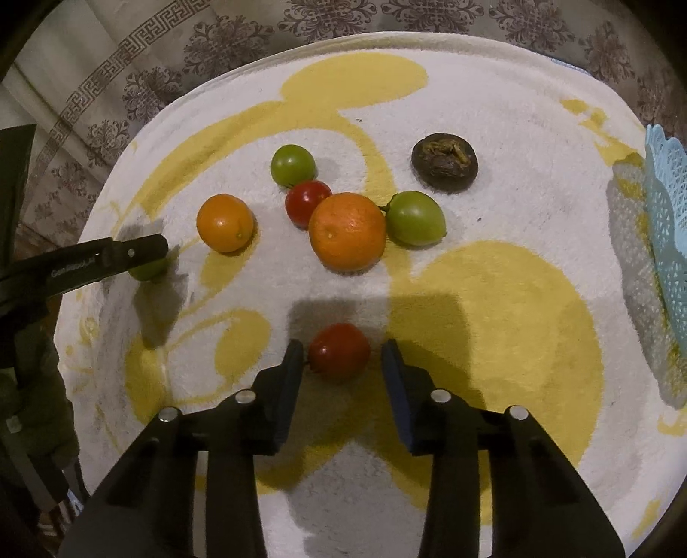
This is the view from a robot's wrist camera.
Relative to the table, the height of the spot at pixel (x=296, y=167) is 17 millimetres.
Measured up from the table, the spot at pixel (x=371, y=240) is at 22 millimetres.
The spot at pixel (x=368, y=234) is 24 millimetres above the table.
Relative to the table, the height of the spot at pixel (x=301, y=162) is 18 millimetres.
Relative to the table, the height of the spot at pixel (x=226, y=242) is 15 millimetres.
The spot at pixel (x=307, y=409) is 0 millimetres above the table.
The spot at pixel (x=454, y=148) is 22 millimetres above the table.
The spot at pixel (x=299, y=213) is 15 millimetres above the table.
